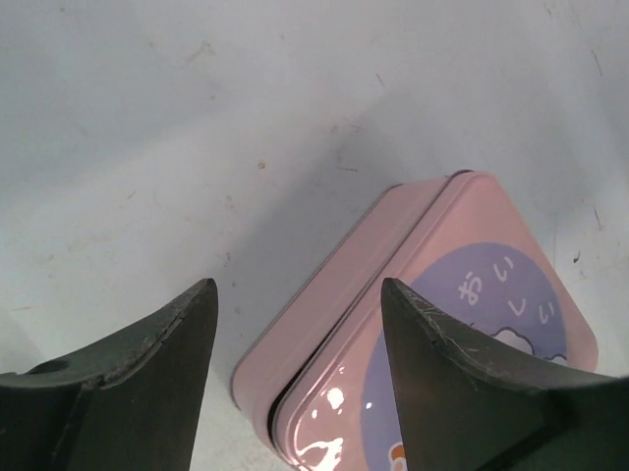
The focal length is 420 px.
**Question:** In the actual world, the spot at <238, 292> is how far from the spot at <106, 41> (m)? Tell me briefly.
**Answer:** The distance of the spot at <238, 292> from the spot at <106, 41> is about 0.150 meters.

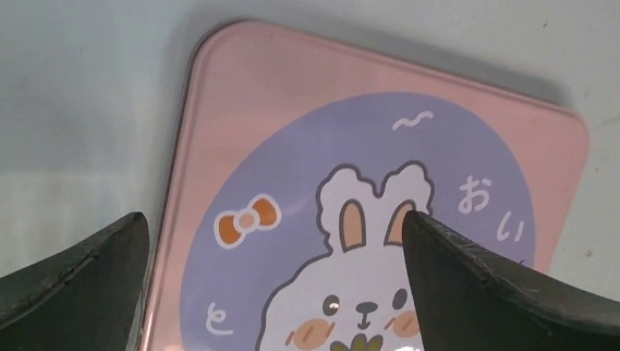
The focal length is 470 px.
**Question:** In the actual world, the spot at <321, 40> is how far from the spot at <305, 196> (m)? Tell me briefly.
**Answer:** The distance of the spot at <321, 40> from the spot at <305, 196> is about 0.061 meters.

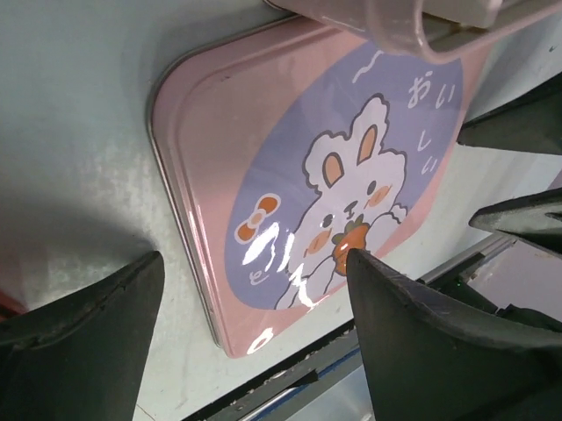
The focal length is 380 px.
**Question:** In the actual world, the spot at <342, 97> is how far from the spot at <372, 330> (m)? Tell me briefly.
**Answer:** The distance of the spot at <342, 97> from the spot at <372, 330> is about 0.086 meters.

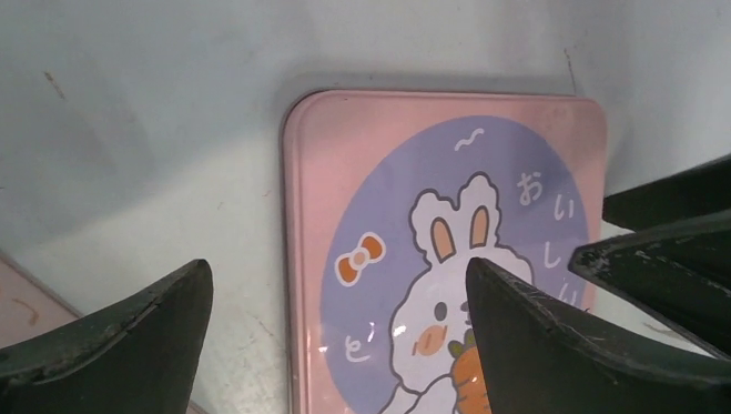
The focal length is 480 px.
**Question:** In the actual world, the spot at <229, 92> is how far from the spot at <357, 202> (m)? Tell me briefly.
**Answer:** The distance of the spot at <229, 92> from the spot at <357, 202> is about 0.067 meters.

